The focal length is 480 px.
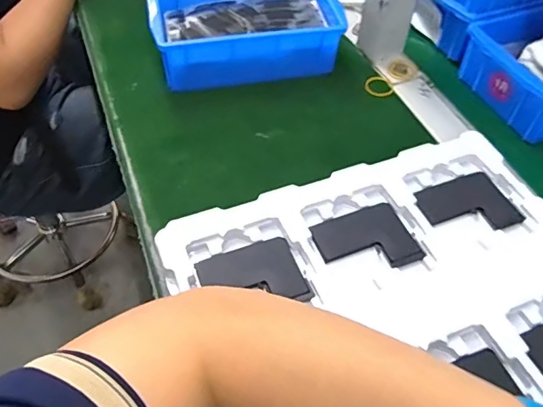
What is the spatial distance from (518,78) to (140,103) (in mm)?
388

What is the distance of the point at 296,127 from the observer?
0.49 meters

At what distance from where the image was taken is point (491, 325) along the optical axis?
0.35 meters

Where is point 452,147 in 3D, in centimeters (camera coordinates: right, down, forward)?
(17.2, -5.4, 45.9)

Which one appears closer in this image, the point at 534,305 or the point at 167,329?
the point at 167,329

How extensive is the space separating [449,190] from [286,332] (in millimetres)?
255

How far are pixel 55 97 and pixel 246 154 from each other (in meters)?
0.49

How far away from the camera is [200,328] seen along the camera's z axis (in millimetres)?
241

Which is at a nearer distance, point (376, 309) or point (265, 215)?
point (376, 309)

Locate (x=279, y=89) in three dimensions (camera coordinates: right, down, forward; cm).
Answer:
(0.8, -12.6, 52.5)

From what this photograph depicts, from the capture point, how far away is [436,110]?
1.695 ft

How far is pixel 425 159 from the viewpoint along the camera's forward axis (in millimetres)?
448

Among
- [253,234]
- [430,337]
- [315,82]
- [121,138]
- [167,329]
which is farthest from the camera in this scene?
[315,82]

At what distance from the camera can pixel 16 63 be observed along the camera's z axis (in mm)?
577

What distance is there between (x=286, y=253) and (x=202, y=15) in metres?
0.32

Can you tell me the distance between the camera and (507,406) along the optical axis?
9.27 inches

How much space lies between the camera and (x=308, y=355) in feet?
0.79

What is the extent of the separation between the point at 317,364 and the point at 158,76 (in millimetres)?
401

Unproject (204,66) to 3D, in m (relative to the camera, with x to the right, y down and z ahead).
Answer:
(-0.071, -0.146, 0.504)

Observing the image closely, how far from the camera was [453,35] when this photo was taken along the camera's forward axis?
55.1cm

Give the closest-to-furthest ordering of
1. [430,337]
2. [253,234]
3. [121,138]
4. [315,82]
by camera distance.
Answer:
[430,337] < [253,234] < [121,138] < [315,82]

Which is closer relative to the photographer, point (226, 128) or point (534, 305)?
point (534, 305)
